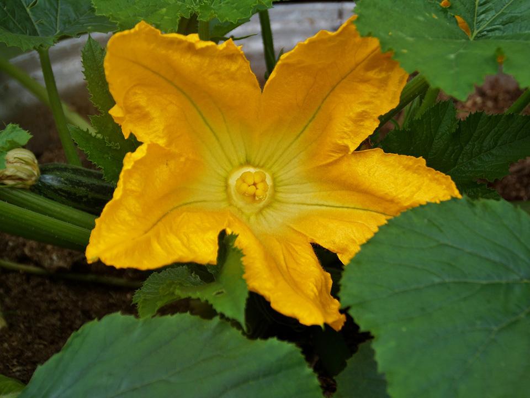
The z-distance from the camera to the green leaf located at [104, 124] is 42.2 cm.
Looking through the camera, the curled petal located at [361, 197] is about 40.1 cm away.
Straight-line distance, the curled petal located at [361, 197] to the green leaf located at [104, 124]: 11.9 cm.
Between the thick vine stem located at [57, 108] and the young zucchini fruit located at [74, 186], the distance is 6.1 cm.
